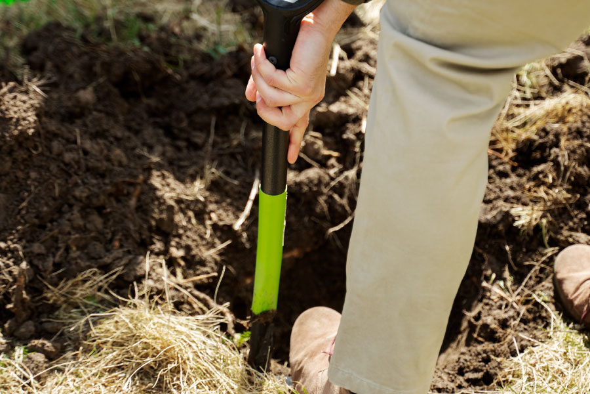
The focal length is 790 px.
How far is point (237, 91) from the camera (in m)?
1.253
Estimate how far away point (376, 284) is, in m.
0.793
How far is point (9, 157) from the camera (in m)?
1.070
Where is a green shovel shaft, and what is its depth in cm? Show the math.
Position in the image: (269, 251)
Edges: (263, 311), (273, 196)
Apparent size = √((273 − 263)² + (311 − 196)²) = 115 px
Physical size ≈ 14.5 cm
Depth = focal length × physical size ÷ apparent size = 790 × 14.5 ÷ 115 = 99.6 cm
